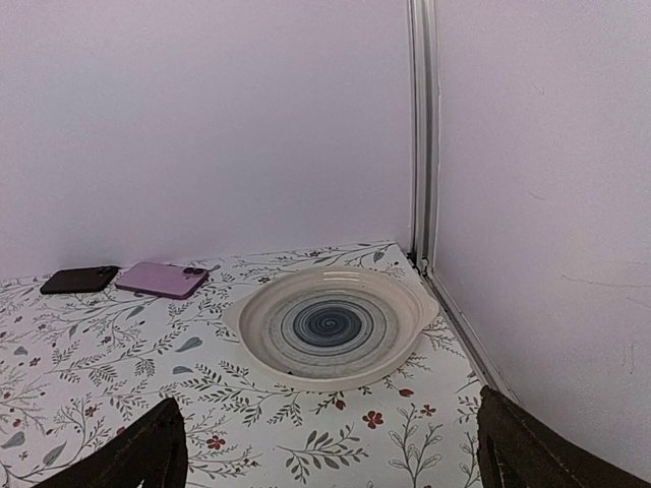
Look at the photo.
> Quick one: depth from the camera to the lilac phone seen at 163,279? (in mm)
458 mm.
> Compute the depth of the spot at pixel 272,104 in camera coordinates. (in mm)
439 mm.
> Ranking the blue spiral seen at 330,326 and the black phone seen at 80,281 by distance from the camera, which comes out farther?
The black phone.
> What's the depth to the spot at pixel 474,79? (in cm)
32 cm.
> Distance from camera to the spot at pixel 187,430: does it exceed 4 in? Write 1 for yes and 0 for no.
1
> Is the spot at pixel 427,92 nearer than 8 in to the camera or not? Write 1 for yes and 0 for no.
0
